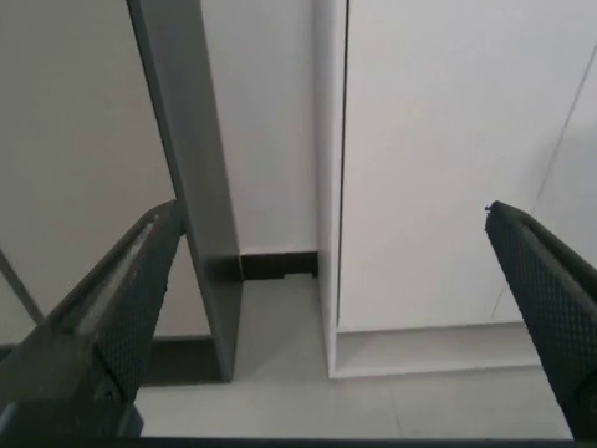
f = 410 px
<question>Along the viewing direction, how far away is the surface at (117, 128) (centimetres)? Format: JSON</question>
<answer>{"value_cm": 40.6}</answer>
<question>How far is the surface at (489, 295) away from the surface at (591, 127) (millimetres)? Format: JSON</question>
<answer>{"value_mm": 259}</answer>
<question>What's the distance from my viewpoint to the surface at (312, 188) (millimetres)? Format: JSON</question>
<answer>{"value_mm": 762}</answer>
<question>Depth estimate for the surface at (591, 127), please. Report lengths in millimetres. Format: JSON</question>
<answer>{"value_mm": 428}</answer>
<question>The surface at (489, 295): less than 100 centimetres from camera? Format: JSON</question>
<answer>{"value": true}</answer>
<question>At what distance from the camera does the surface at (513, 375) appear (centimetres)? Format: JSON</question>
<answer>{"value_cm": 69.3}</answer>
